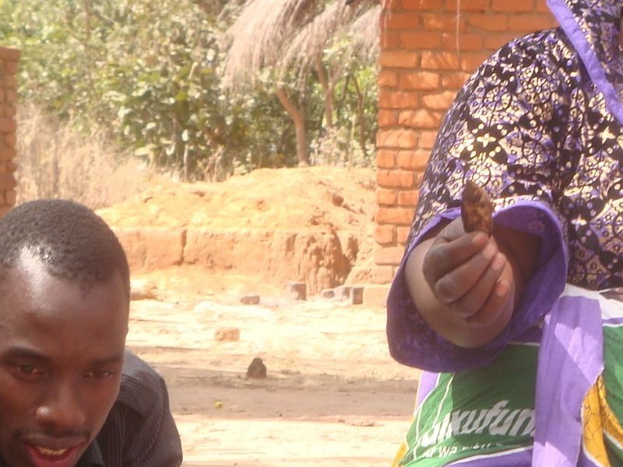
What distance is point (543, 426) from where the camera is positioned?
2.23 m

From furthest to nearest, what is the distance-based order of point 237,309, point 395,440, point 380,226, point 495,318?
point 237,309, point 380,226, point 395,440, point 495,318

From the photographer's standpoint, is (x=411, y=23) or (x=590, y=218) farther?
(x=411, y=23)

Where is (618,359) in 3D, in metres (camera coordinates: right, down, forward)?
(0.46, 0.19, 2.29)

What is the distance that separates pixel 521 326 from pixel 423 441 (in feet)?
0.86

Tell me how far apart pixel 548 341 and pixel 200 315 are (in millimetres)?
12538

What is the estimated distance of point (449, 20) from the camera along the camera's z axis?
1186 centimetres

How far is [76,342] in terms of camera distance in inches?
80.9

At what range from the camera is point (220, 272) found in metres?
17.7

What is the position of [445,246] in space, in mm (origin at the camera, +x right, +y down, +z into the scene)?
(190, 18, 2180)

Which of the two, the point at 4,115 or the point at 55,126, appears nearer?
the point at 4,115

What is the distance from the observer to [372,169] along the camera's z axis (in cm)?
2115

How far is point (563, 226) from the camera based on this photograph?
242cm

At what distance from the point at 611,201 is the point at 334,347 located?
32.0 ft

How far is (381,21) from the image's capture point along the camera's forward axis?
475 inches

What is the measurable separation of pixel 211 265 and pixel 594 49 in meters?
15.3

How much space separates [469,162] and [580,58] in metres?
0.31

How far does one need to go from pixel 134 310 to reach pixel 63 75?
44.9 feet

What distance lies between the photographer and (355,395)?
31.6 ft

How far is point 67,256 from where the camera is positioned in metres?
2.09

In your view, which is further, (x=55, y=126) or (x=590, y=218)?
(x=55, y=126)

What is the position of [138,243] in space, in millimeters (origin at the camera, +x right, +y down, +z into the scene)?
(-1953, 114, 17824)

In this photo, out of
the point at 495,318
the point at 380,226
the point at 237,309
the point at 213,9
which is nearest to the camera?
the point at 495,318
